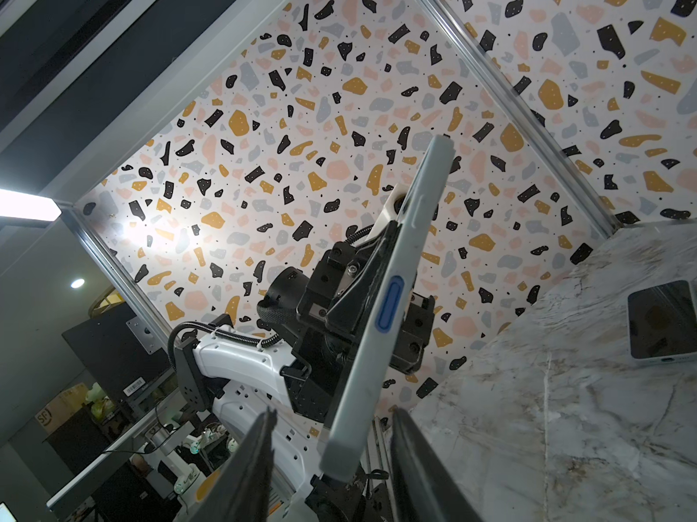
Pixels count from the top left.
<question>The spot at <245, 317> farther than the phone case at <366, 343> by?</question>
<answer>The distance from the camera to the spot at <245, 317> exceeds that to the phone case at <366, 343> by 66.6 cm.</answer>
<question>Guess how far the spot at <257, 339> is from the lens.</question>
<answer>The spot at <257, 339> is at a depth of 40.1 cm.</answer>
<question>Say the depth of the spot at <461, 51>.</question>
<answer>Along the camera's viewing axis, the spot at <461, 51> is 74.4 cm out.</answer>
